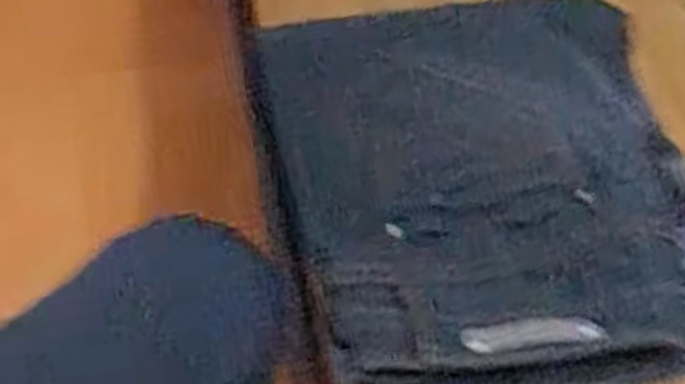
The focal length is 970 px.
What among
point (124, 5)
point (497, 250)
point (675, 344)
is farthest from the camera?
point (124, 5)

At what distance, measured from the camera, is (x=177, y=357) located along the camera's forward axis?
54.5 cm

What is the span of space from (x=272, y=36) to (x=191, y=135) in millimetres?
524

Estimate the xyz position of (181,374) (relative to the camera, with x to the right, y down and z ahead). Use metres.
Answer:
(-0.090, 0.102, 0.544)

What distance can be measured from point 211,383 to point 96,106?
2.415ft

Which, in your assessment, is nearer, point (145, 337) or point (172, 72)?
point (145, 337)

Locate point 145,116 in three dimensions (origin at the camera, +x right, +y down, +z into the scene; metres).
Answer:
(-0.243, -0.093, 1.196)

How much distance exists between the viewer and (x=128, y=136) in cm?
121.7

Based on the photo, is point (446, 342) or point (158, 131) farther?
point (158, 131)

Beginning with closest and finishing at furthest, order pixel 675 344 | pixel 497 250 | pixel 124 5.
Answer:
pixel 675 344 < pixel 497 250 < pixel 124 5

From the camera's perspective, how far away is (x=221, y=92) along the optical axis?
1167mm

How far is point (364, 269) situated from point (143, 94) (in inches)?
27.13

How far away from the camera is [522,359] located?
1.666ft

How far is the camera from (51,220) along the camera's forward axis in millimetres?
1305

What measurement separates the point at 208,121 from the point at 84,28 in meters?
0.18

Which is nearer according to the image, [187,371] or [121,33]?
[187,371]

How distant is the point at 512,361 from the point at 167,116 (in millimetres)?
752

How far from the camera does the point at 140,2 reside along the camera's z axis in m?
1.11

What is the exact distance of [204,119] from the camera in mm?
1169

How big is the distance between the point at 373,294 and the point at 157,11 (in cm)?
68.0

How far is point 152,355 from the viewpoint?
541 mm

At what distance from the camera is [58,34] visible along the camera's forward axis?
1190 mm

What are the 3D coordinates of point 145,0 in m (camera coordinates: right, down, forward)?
(-0.226, -0.219, 1.112)
